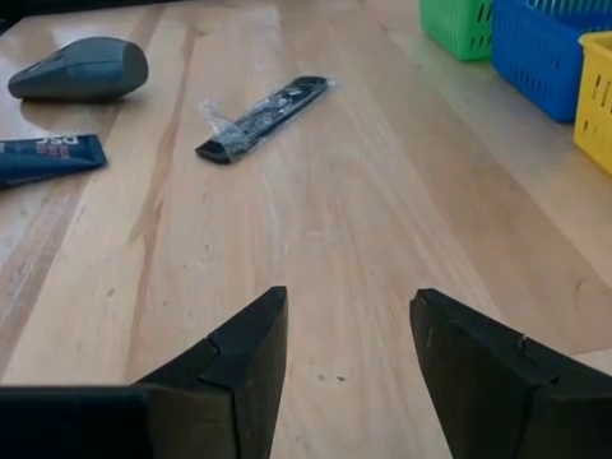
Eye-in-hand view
Determine the left-right offset of the dark blue tube from the fingertips.
=> Left: 18.1 centimeters.
Tell me the along-axis distance from the gripper's tips to the dark blue tube.
=> ~13.0 centimeters.
The dark grey oval stick within 50 centimeters of the fingers' ends?
=> Yes.
Along the gripper frame's vertical axis, how far is the dark blue tube from where the gripper points?
=> Up: 1.0 centimeters.
